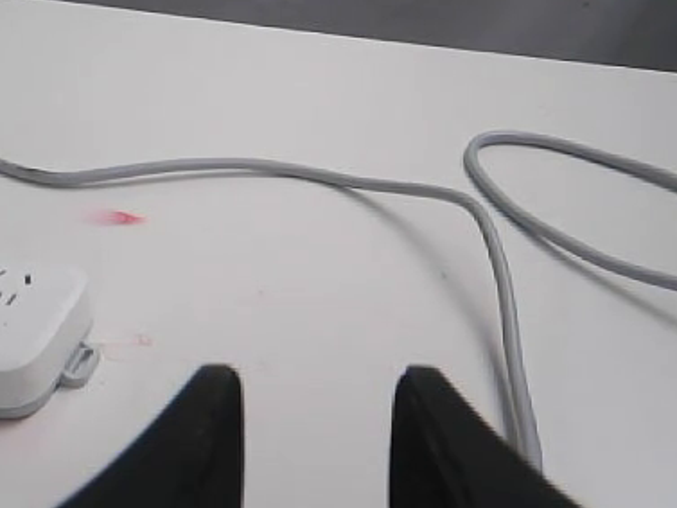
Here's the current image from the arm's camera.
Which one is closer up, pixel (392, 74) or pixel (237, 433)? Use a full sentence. In the comparison between pixel (392, 74) and pixel (237, 433), the closer to the camera is pixel (237, 433).
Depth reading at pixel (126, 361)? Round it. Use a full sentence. The z-distance from the camera to pixel (126, 361) is 15 inches.
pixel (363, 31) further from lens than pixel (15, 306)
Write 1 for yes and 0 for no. 1
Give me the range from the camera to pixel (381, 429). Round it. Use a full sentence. The depth of pixel (381, 429) is 14 inches.
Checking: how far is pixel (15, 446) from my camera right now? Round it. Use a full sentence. The photo places pixel (15, 446) at a depth of 13 inches.
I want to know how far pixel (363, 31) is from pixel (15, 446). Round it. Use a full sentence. The Euclidean distance from pixel (363, 31) to pixel (15, 446) measures 39 inches.
